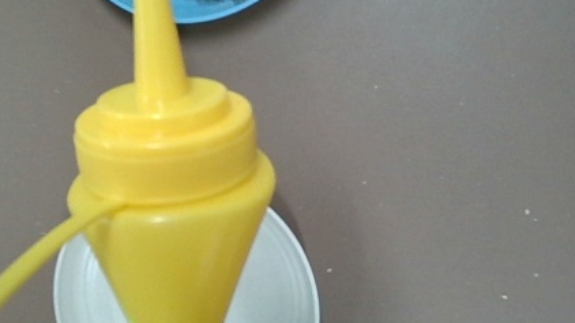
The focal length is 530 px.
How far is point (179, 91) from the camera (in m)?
0.10
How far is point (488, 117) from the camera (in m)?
0.34
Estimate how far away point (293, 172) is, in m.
0.37
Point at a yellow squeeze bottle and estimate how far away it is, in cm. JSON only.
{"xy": [165, 142], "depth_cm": 9.9}
